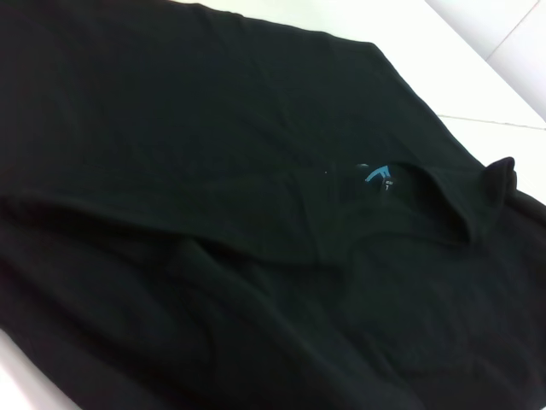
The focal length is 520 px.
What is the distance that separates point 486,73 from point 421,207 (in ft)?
1.833

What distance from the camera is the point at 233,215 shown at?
307 mm

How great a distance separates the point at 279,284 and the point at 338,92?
0.279 metres

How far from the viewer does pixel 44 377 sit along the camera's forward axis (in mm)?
199

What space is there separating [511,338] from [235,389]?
0.229m

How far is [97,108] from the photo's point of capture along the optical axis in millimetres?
311

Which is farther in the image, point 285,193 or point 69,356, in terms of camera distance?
point 285,193

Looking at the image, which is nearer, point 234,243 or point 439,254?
point 234,243

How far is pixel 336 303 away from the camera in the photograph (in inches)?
11.86

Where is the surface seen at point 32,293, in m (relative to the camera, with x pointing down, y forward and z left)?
(0.035, 0.215, 0.096)

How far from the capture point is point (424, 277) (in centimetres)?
36.7

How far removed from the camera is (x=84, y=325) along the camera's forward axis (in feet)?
0.705

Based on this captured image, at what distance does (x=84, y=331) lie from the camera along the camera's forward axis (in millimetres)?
214

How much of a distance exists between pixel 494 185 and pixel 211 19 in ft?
1.017

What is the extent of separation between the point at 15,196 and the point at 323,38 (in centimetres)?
43.4

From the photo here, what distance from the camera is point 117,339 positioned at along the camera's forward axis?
0.216m

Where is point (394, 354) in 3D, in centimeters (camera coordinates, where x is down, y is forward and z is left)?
(8.3, 29.4, -7.2)

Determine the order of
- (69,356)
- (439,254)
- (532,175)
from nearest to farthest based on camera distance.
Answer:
(69,356) → (439,254) → (532,175)

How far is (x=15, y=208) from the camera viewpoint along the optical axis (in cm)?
23.5

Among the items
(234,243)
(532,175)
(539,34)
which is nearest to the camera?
(234,243)

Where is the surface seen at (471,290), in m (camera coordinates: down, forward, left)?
(0.061, 0.385, -0.150)

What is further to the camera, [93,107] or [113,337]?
[93,107]

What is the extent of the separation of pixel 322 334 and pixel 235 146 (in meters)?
0.145
